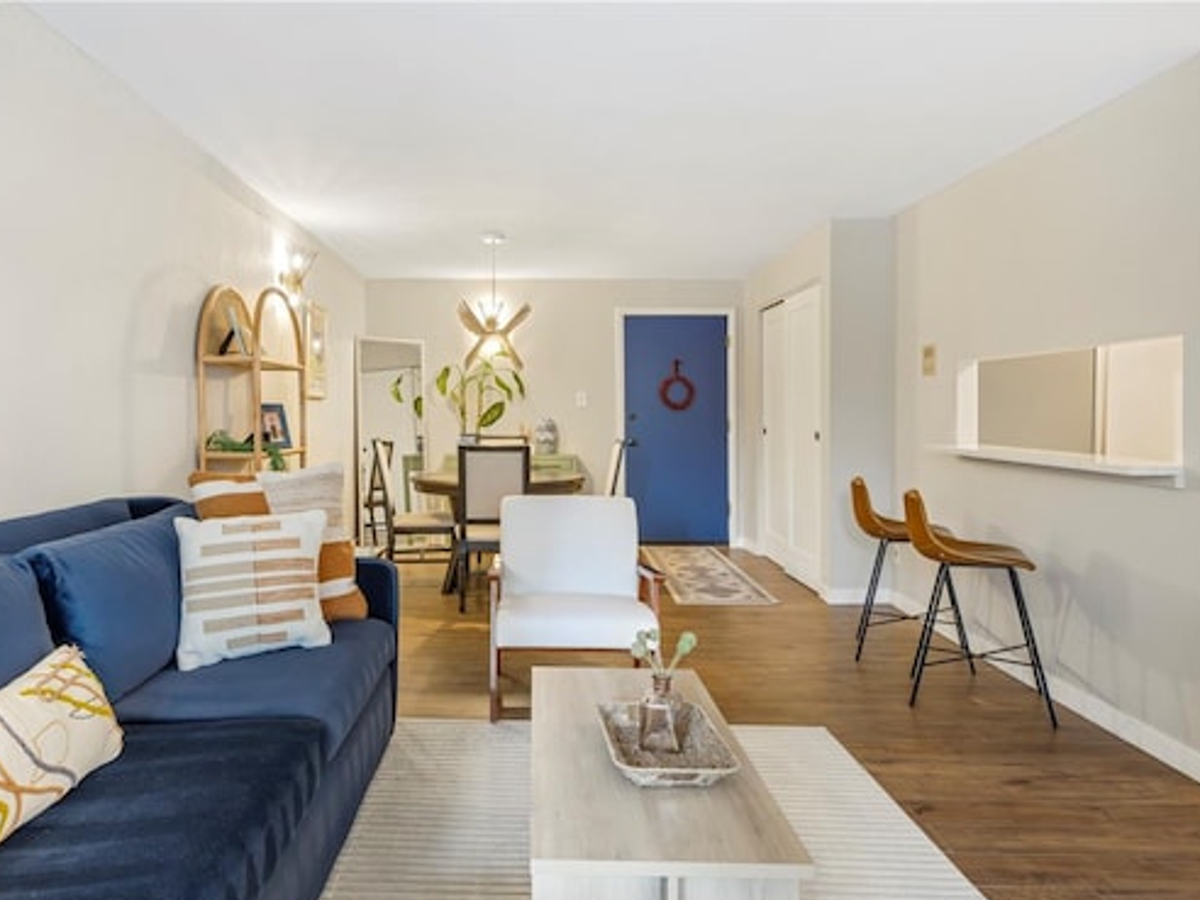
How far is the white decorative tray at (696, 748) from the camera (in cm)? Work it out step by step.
Opposite edges: (607, 752), (730, 748)
Physical size ≈ 24.5 cm
Size in the image = √((730 − 607)² + (752 − 748)²) = 123 px
Focal length ≈ 890 px
Distance = focal length × physical size / size in the image = 890 × 24.5 / 123 = 177.3 cm
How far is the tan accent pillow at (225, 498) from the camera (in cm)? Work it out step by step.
Opposite edges: (191, 496), (263, 491)
Physical size ≈ 21.6 cm
Size in the image = √((263 − 191)² + (496 − 491)²) = 72 px
Distance = focal length × physical size / size in the image = 890 × 21.6 / 72 = 267.0 cm
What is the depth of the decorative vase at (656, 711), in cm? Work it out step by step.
Opposite edges: (659, 670), (659, 752)
Physical size ≈ 16.9 cm
Size in the image = 752 − 670 = 82 px
Distance = focal length × physical size / size in the image = 890 × 16.9 / 82 = 183.4 cm
